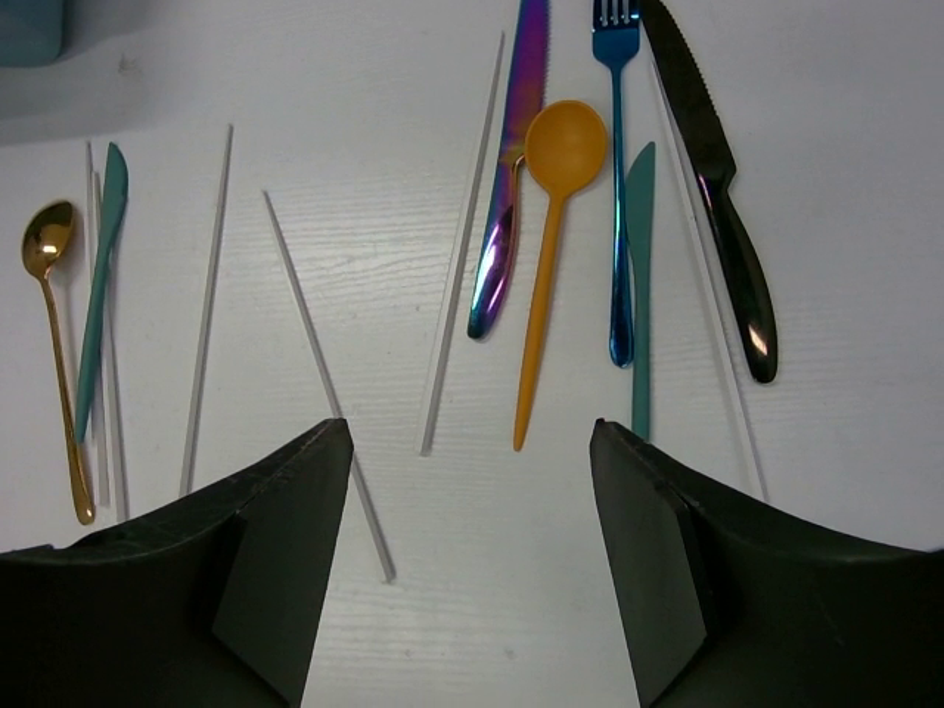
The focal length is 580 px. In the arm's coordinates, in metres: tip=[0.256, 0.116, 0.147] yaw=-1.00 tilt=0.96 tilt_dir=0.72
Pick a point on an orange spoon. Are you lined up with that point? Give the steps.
Orange spoon: pixel (546, 251)
Going straight down, the gripper lands at: (536, 419)
Gap right in the image ≈ 0.008 m
Gap up in the image ≈ 0.084 m
Image right, in the arm's axes = (cos(yaw), sin(yaw)) = (cos(-1.00), sin(-1.00)) = (0.540, -0.841)
Image up, in the arm's axes = (-sin(yaw), cos(yaw)) = (0.841, 0.540)
Move = gap right × image right + gap up × image up = 0.008 × (0.540, -0.841) + 0.084 × (0.841, 0.540) = (0.075, 0.039) m
New position = tip + move = (0.256, 0.116) + (0.075, 0.039) = (0.331, 0.155) m
Length of the move = √(0.075² + 0.039²) = 0.085 m
Lined up (within 0.02 m)? 0.085 ≥ 0.02, so no
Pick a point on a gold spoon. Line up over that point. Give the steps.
Gold spoon: pixel (56, 354)
Going straight down, the gripper lands at: (536, 419)
Gap right in the image ≈ -0.298 m
Gap up in the image ≈ 0.041 m
Image right, in the arm's axes = (cos(yaw), sin(yaw)) = (cos(-1.00), sin(-1.00)) = (0.540, -0.841)
Image up, in the arm's axes = (-sin(yaw), cos(yaw)) = (0.841, 0.540)
Move = gap right × image right + gap up × image up = -0.298 × (0.540, -0.841) + 0.041 × (0.841, 0.540) = (-0.126, 0.273) m
New position = tip + move = (0.256, 0.116) + (-0.126, 0.273) = (0.130, 0.389) m
Length of the move = √((-0.126)² + 0.273²) = 0.301 m
Lined up to begin with (within 0.02 m)? 0.301 ≥ 0.02, so no
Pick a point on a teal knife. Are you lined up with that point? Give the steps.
Teal knife: pixel (640, 280)
Going straight down, the gripper lands at: (536, 419)
Gap right in the image ≈ 0.053 m
Gap up in the image ≈ 0.068 m
Image right, in the arm's axes = (cos(yaw), sin(yaw)) = (cos(-1.00), sin(-1.00)) = (0.540, -0.841)
Image up, in the arm's axes = (-sin(yaw), cos(yaw)) = (0.841, 0.540)
Move = gap right × image right + gap up × image up = 0.053 × (0.540, -0.841) + 0.068 × (0.841, 0.540) = (0.086, -0.008) m
New position = tip + move = (0.256, 0.116) + (0.086, -0.008) = (0.342, 0.108) m
Length of the move = √(0.086² + (-0.008)²) = 0.086 m
Lined up (within 0.02 m)? 0.086 ≥ 0.02, so no
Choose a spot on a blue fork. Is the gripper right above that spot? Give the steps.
Blue fork: pixel (618, 192)
Going straight down, the gripper lands at: (536, 419)
Gap right in the image ≈ 0.044 m
Gap up in the image ≈ 0.113 m
Image right, in the arm's axes = (cos(yaw), sin(yaw)) = (cos(-1.00), sin(-1.00)) = (0.540, -0.841)
Image up, in the arm's axes = (-sin(yaw), cos(yaw)) = (0.841, 0.540)
Move = gap right × image right + gap up × image up = 0.044 × (0.540, -0.841) + 0.113 × (0.841, 0.540) = (0.119, 0.024) m
New position = tip + move = (0.256, 0.116) + (0.119, 0.024) = (0.375, 0.140) m
Length of the move = √(0.119² + 0.024²) = 0.121 m
Lined up (within 0.02 m)? 0.121 ≥ 0.02, so no
